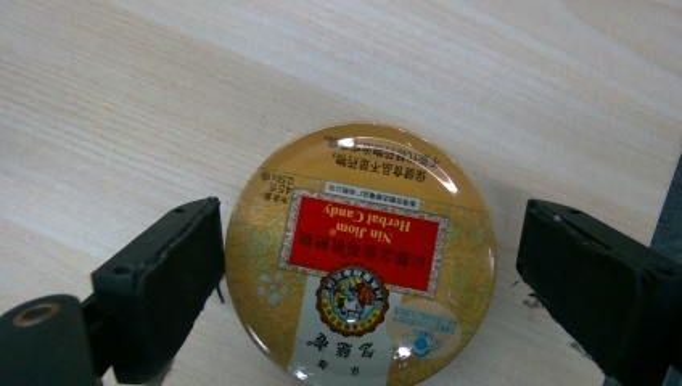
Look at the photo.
Between the spot at (324, 166) and the spot at (542, 52), the one that comes first in depth is the spot at (324, 166).
In this image, the depth of the round golden tin at (357, 258) is roughly 8.6 centimeters.
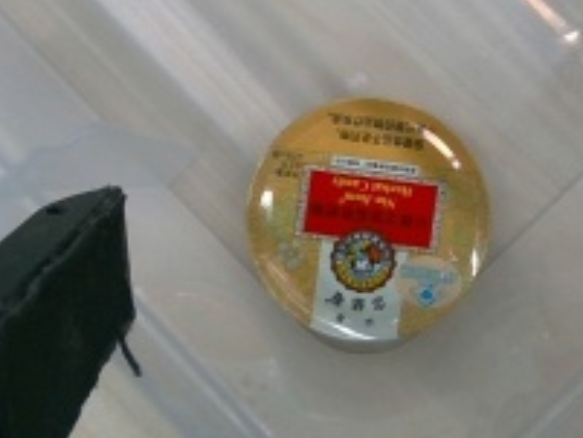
Between the spot at (317, 410) and the spot at (381, 216), the one that comes first in depth is the spot at (381, 216).
In this image, the depth of the spot at (506, 395) is roughly 20.1 centimeters.
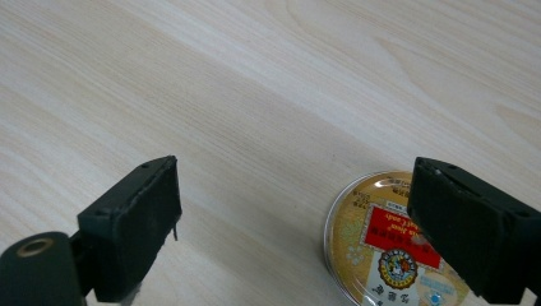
Between the spot at (257, 160) and the round gold tin at (383, 242), the one that comes first in depth is the round gold tin at (383, 242).
In this image, the depth of the spot at (504, 96) is roughly 17.3 centimeters.
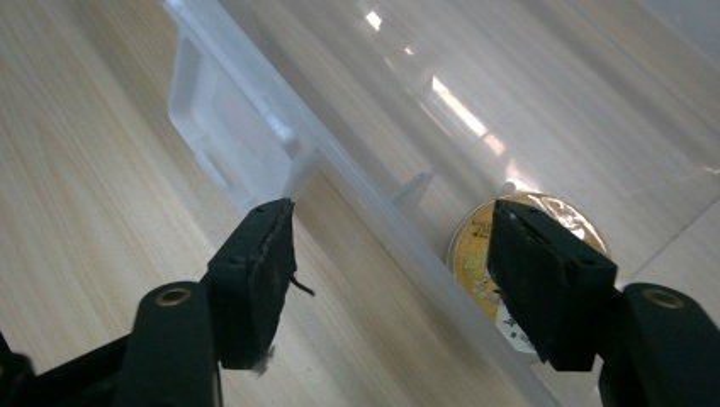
Between the spot at (612, 350) and the spot at (33, 343), the one that comes first in depth is the spot at (612, 350).
In this image, the depth of the spot at (430, 136) is roughly 20.0 centimeters.
